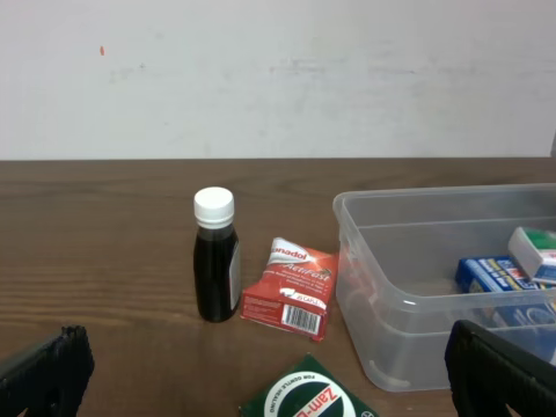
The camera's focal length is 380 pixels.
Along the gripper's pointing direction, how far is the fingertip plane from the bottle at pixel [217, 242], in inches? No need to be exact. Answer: 7 inches
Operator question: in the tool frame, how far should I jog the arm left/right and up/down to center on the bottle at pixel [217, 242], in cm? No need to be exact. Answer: 3 centimeters to the left, 7 centimeters down
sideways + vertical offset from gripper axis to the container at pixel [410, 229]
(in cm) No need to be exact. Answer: 13 centimeters to the right, 8 centimeters down
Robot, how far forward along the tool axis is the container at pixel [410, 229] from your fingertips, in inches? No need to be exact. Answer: 8 inches
